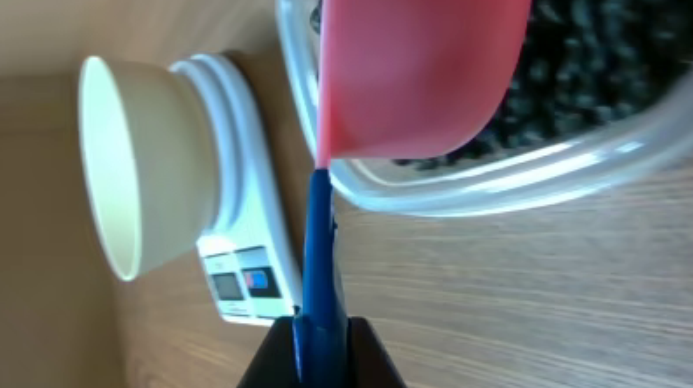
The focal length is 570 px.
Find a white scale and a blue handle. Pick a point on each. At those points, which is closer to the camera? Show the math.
White scale: at (251, 270), depth ≈ 42.7 cm
Blue handle: at (321, 320), depth ≈ 7.8 cm
Depths: 7.8 < 42.7
Closer: blue handle
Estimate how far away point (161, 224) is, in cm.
37.0
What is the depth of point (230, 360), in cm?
55.9
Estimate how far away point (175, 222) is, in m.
0.38
